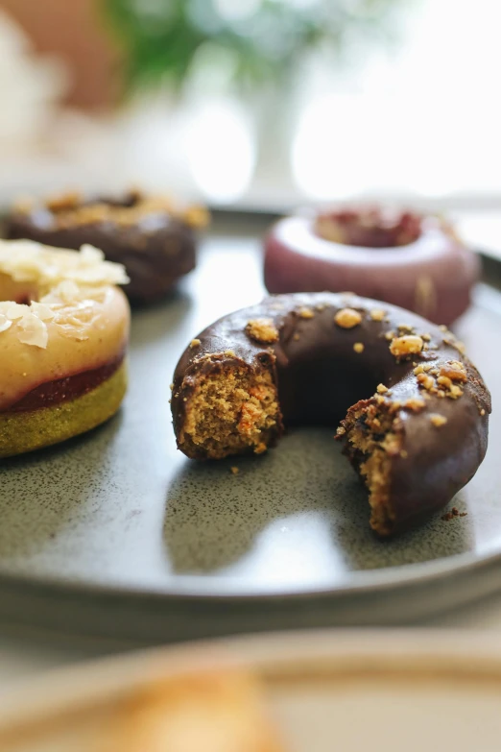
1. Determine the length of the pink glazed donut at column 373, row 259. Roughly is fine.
approx. 7 centimeters
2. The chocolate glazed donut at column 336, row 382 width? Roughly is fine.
approx. 8 centimeters
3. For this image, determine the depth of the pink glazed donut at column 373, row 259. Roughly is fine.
approx. 39 centimeters
